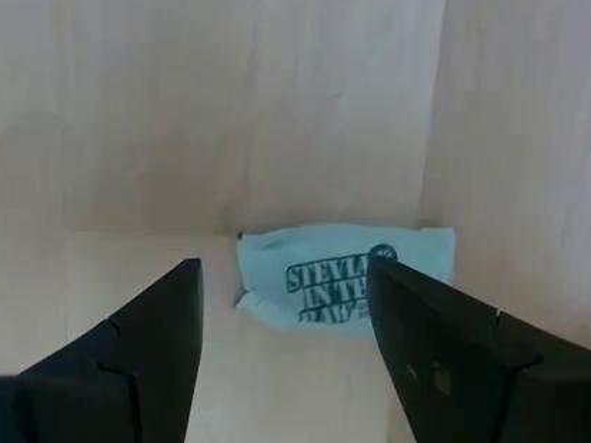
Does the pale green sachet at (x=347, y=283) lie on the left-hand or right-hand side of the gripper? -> right
